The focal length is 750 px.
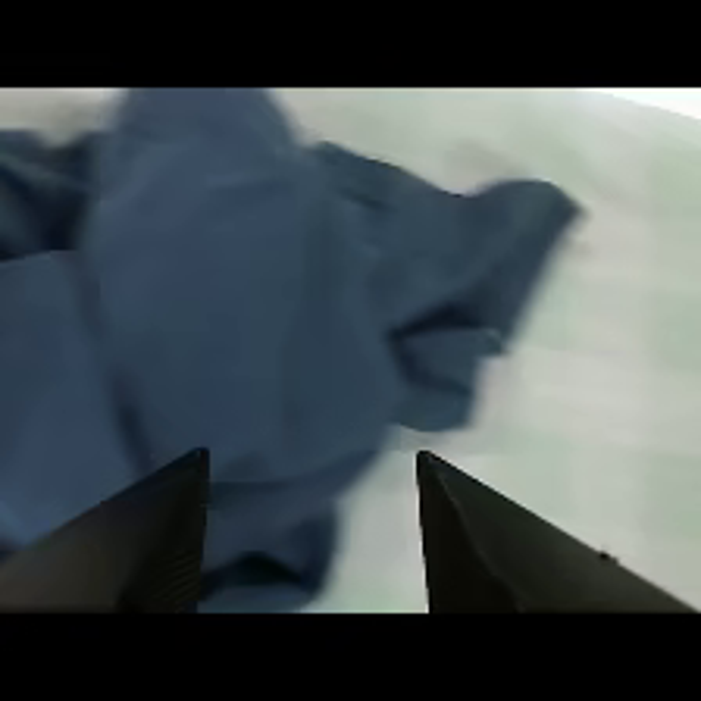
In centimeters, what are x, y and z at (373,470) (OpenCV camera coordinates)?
(2.1, 4.7, 32.9)

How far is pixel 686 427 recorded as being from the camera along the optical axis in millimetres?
362

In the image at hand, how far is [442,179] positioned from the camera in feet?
1.163

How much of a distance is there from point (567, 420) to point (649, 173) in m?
0.133

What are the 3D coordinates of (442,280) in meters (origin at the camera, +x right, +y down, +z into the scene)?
(0.052, -0.037, 0.340)

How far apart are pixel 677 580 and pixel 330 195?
24.0 cm

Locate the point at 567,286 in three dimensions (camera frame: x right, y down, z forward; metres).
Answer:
(0.115, -0.037, 0.360)

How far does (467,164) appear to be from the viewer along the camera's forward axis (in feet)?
1.172

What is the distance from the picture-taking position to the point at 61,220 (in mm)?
311

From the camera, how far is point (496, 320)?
1.146ft

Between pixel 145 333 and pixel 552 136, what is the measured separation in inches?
8.62

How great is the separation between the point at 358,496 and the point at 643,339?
160mm

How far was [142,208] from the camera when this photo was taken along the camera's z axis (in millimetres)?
306

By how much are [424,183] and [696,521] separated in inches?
8.08

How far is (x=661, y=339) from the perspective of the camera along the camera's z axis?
36.5cm

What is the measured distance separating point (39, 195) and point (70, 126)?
0.119 ft

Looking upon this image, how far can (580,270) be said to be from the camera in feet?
1.189

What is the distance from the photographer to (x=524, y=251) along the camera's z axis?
356 mm
